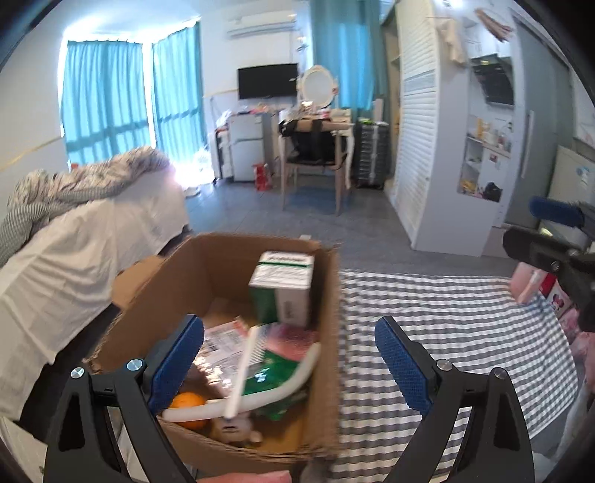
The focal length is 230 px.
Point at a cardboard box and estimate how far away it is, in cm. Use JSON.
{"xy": [279, 284], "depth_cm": 29.4}
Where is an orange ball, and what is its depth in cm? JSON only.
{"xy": [185, 399], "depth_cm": 22.5}
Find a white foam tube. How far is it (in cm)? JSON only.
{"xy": [253, 401], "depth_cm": 21.7}
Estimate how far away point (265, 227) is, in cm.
167.8
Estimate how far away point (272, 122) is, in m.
2.262
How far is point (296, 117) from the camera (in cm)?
213.5
